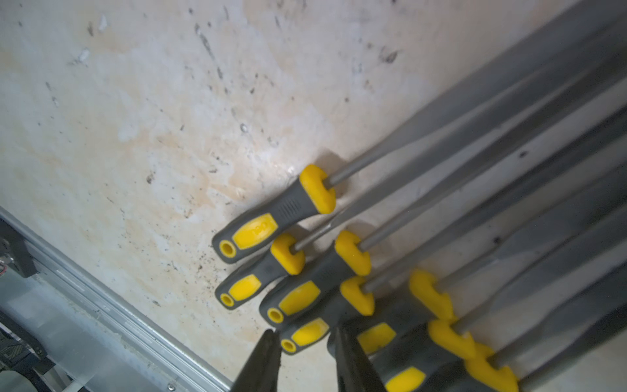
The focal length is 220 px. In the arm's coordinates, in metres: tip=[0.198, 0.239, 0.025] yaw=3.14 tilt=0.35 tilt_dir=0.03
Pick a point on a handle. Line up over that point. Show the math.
Handle: pixel (310, 332)
Spot straight below the gripper: (310, 329)
Gap right in the picture ≈ 0.002 m
Gap up in the picture ≈ 0.006 m
Picture right, in the arm's axes = (cos(yaw), sin(yaw)) = (cos(3.14), sin(3.14)) = (-1.000, 0.002)
Picture up, in the arm's axes = (-sin(yaw), cos(yaw)) = (-0.002, -1.000)
Move = gap right × picture right + gap up × picture up = 0.002 × (-1.000, 0.002) + 0.006 × (-0.002, -1.000) = (-0.002, -0.006) m
Target = tip + move = (0.198, 0.239) + (-0.002, -0.006) = (0.196, 0.233) m
Distance to move = √((-0.002)² + (-0.006)²) = 0.006 m
Lined up to begin with (within 0.02 m)? 0.006 < 0.02, so yes
